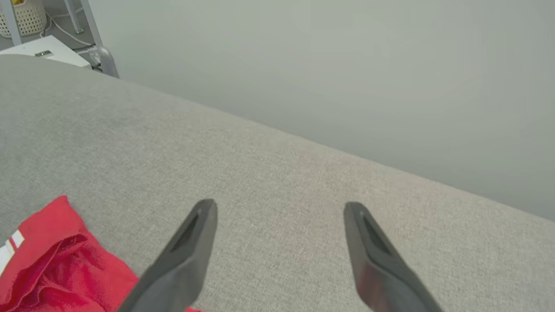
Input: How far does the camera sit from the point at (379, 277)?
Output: 0.078 m
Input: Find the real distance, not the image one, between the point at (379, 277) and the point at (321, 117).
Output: 0.579 m
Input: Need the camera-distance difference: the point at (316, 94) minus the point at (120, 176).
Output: 0.262 m
